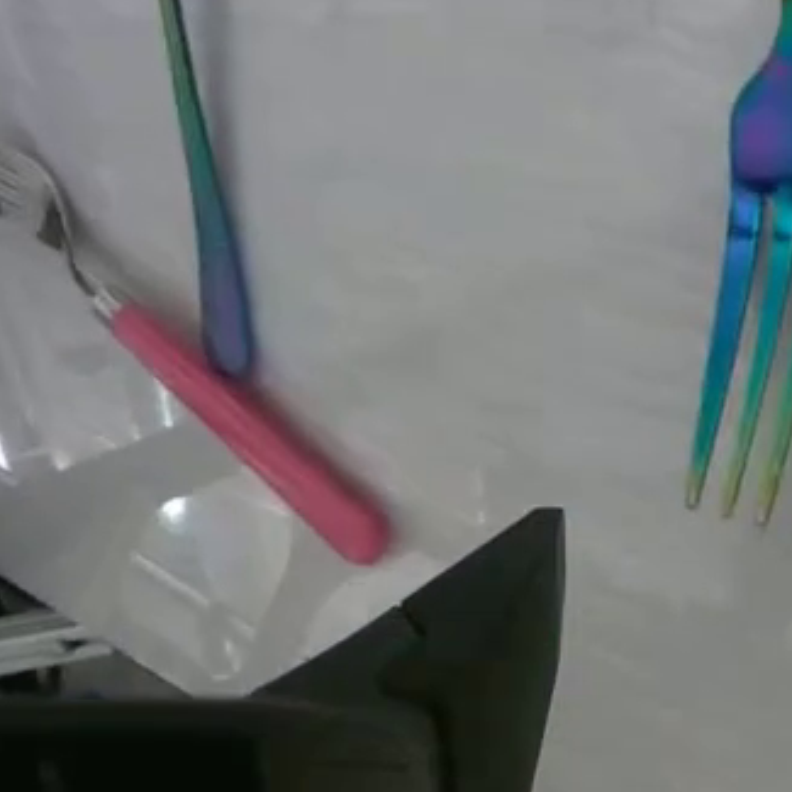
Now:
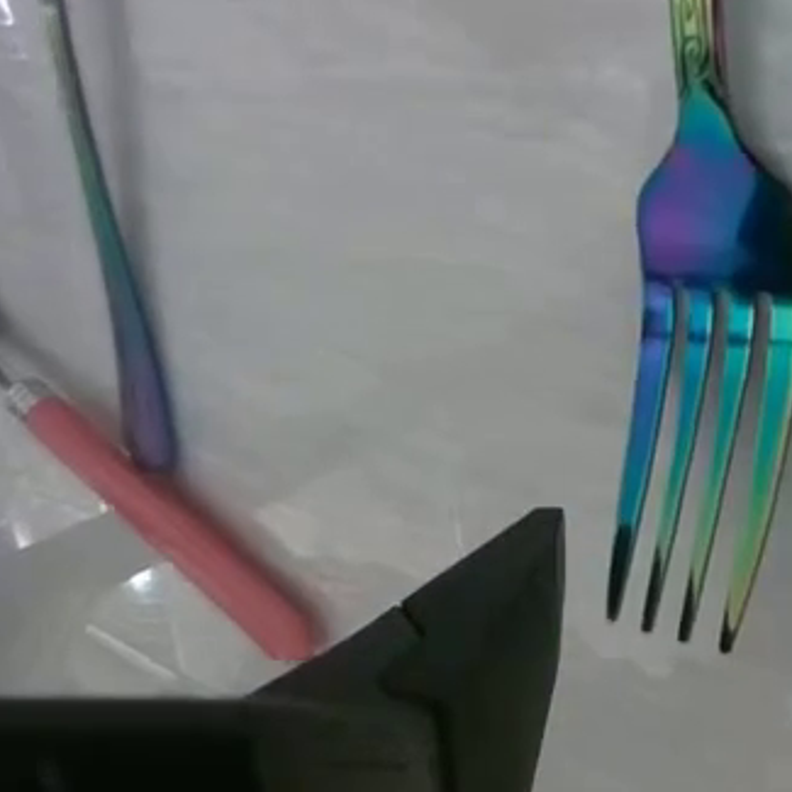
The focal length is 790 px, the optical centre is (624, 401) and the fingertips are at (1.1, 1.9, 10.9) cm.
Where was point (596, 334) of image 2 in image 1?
[683, 244]
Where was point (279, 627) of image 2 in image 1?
[351, 529]
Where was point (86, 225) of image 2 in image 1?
[176, 133]
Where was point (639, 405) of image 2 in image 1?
[722, 310]
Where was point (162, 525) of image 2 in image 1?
[240, 427]
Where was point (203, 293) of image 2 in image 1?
[285, 197]
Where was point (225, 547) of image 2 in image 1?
[301, 450]
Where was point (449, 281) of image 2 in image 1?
[537, 191]
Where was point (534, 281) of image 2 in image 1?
[624, 191]
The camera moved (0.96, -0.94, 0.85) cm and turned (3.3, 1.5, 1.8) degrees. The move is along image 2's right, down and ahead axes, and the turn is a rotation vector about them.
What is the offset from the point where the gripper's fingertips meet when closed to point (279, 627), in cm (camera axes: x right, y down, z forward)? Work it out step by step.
Match in image 1: (351, 529)
Lens distortion: small
With the camera's turn undone = (351, 529) rotated by (-3.3, -1.5, -1.8) degrees = (329, 587)
Disparity in x = 329 - 279 = 50 px
Pixels from centre = 329 - 624 = -295 px
Depth = (focal length · move right - pixels from centre · move ahead) / disparity = (790 · 0.96 - (-295) · 0.85) / 50 = (758.4 - (-250.75)) / 50 = 1009.15 / 50 = 20.2 cm
Right of the camera = (x - centre x) · depth / focal length = (279 - 624) · 20.2 / 790 = -8.8 cm
Down from the camera = (y - centre y) · depth / focal length = (627 - 401) · 20.2 / 790 = 5.8 cm
Offset = (right, down, depth) - fingertips = (-8.8, 5.8, 20.2) - (1.1, 1.9, 10.9) = (-9.9, 3.9, 9.3) cm
Would closing now pinch that exact spot? no
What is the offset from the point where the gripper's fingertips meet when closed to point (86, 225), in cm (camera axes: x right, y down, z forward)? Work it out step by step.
Match in image 1: (176, 133)
Lens distortion: small
With the camera's turn undone = (176, 133) rotated by (-3.3, -1.5, -1.8) degrees = (149, 194)
Disparity in x = 149 - 86 = 63 px
Pixels from centre = 149 - 624 = -475 px
Depth = (focal length · move right - pixels from centre · move ahead) / disparity = (790 · 0.96 - (-475) · 0.85) / 63 = (758.4 - (-403.75)) / 63 = 1162.15 / 63 = 18.4 cm
Right of the camera ≈ -12.7 cm
Down from the camera ≈ -4.2 cm
Offset = (right, down, depth) - fingertips = (-12.7, -4.2, 18.4) - (1.1, 1.9, 10.9) = (-13.8, -6.1, 7.5) cm
Would closing now pinch that exact spot? no
